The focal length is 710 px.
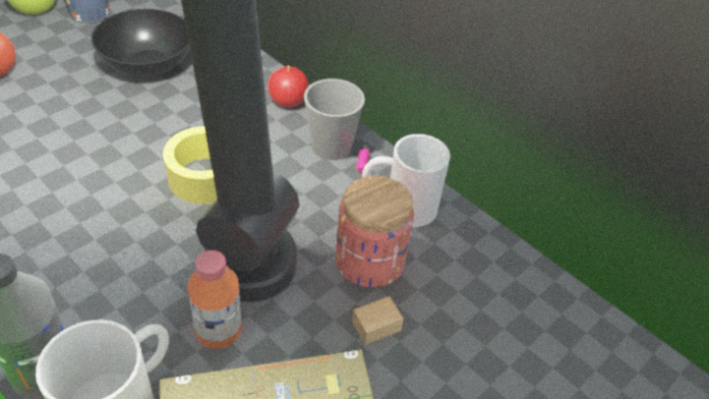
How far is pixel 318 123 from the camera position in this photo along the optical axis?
3.159 feet

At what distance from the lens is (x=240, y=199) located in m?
0.743

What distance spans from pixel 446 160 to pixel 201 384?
0.399m

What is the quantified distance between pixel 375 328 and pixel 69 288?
14.24 inches

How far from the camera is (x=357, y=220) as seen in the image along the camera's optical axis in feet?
2.588

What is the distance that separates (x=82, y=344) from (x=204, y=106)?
267 mm

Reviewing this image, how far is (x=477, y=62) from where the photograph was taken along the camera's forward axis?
998 millimetres

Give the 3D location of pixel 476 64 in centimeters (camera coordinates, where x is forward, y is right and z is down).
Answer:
(100.1, 17.4, -19.3)

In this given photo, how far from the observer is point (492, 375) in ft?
2.605

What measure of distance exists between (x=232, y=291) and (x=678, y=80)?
54.6 cm

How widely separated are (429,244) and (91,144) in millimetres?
494

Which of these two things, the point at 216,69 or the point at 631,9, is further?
the point at 631,9

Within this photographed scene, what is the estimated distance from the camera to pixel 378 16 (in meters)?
1.105

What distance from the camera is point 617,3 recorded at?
2.617 feet

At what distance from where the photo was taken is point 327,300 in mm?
849

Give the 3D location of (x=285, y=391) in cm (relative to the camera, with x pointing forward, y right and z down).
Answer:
(70.3, -6.8, 19.1)

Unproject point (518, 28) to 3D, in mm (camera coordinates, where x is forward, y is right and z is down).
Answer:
(916, 215, -224)

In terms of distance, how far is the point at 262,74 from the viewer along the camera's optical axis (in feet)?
2.188

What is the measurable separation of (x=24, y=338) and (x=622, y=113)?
70.8cm
